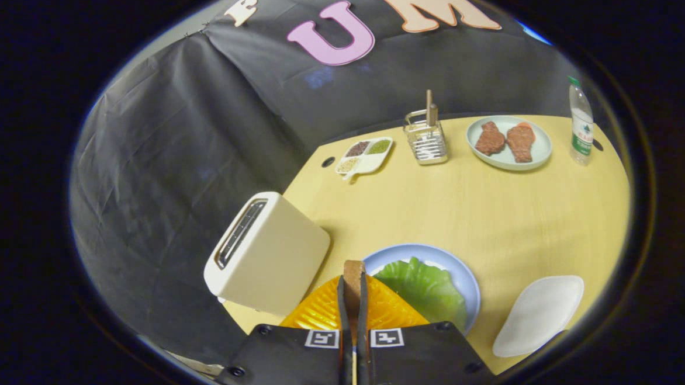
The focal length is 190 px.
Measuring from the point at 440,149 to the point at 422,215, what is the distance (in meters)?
0.171

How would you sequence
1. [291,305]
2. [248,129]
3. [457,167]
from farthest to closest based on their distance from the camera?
[248,129]
[457,167]
[291,305]

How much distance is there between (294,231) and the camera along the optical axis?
313 mm

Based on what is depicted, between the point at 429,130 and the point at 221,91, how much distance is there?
3.172 feet

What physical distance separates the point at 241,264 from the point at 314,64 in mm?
783

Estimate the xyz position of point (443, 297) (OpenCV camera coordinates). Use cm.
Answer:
(12.3, 14.6, 17.7)

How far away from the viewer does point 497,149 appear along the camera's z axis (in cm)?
29.4

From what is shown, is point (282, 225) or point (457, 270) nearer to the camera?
point (457, 270)

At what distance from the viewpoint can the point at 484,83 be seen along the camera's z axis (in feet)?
1.207

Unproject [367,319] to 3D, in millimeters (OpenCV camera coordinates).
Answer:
(12, 75, 77)

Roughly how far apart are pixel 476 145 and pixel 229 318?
1.233 metres

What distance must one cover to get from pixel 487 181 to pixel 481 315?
0.268 metres

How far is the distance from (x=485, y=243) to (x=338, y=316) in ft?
0.827

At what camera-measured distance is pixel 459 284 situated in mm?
186

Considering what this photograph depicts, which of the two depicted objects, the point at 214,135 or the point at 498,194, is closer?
the point at 498,194

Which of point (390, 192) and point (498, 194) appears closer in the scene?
point (498, 194)

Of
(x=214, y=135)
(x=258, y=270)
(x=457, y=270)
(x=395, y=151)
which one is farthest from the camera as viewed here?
(x=214, y=135)

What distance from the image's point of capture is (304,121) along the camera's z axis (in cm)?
85.6

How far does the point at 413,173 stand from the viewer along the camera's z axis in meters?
0.411

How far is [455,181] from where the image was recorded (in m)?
0.330

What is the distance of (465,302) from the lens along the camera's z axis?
161 mm

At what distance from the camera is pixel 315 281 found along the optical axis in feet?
1.076

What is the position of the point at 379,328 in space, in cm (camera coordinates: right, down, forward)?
(1.7, 7.4, 6.8)
